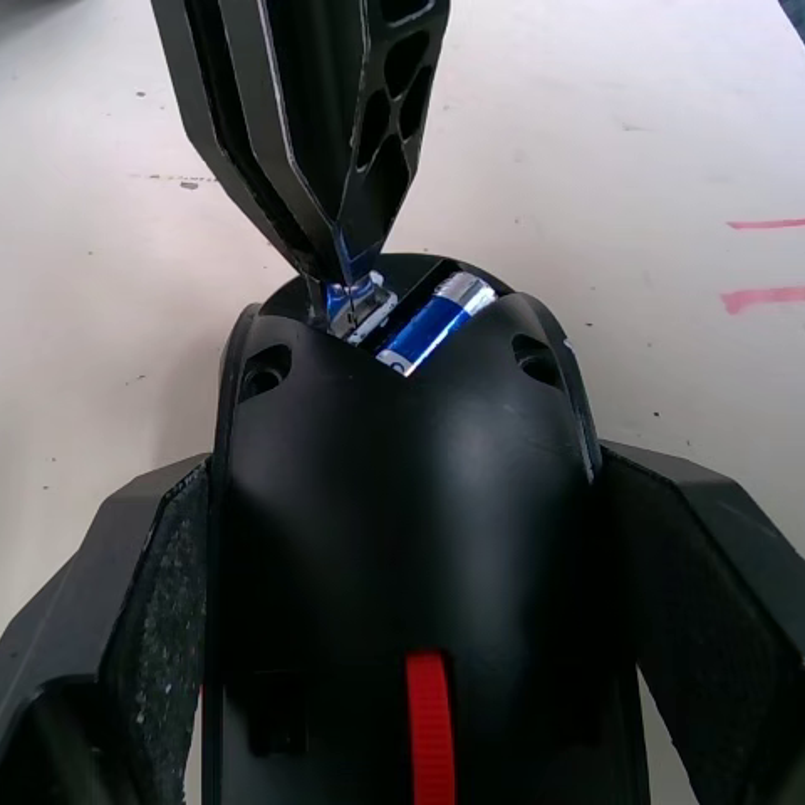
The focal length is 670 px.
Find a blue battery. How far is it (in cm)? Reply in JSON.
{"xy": [462, 294], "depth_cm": 10.3}
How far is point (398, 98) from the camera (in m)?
0.079
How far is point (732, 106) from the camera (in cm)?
17.4
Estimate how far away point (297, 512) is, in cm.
8.5
